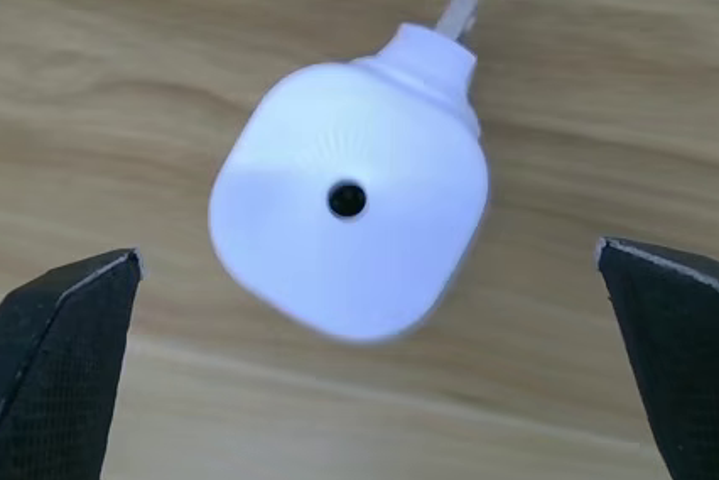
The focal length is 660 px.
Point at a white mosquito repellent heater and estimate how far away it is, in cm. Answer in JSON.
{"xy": [351, 191], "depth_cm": 12.5}
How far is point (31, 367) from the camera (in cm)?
6.5
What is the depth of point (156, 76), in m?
0.20
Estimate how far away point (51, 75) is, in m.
0.20
